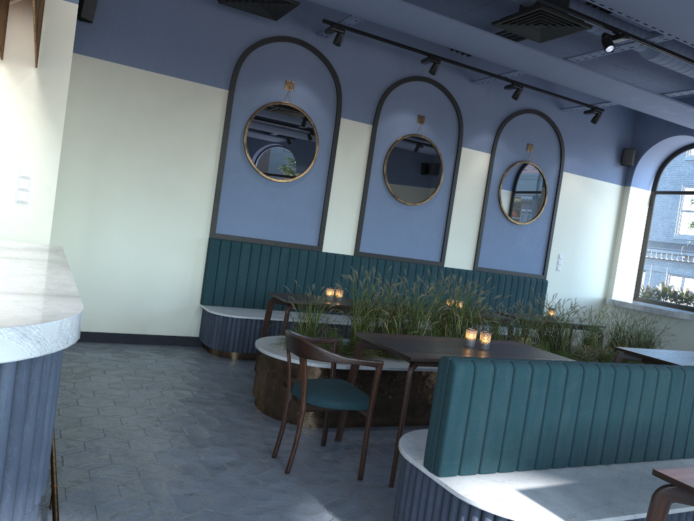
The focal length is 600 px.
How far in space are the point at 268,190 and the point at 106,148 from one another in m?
1.67

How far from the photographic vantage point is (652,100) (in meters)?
6.94

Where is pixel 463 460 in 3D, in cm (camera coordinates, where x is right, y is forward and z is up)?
(50, 257, -86)

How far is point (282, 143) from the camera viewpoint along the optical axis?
21.3 feet

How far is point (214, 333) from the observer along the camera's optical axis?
596 cm

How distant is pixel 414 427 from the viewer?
15.2 feet

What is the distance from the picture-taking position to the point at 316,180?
674 centimetres

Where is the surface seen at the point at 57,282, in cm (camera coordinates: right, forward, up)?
(-100, 208, -8)

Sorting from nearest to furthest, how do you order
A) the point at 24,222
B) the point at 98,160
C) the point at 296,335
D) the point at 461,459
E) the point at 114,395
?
the point at 461,459, the point at 296,335, the point at 24,222, the point at 114,395, the point at 98,160

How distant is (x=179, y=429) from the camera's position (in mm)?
3880

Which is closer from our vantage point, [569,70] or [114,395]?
[114,395]

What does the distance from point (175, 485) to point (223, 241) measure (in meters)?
3.47

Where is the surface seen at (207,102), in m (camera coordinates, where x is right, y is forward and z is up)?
(-1.42, 6.11, 1.61)

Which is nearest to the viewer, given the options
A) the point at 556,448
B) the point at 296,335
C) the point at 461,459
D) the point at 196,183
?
the point at 461,459

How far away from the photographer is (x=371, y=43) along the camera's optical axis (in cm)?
686

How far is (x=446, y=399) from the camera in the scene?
2521 millimetres

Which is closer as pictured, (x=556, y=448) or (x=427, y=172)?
(x=556, y=448)

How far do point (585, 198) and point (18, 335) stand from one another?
27.9 ft

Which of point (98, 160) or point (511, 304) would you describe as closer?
point (98, 160)

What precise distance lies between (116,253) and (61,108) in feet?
6.69

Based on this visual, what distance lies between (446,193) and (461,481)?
540 centimetres

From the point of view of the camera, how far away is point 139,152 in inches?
231

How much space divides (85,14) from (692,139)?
7.82 m
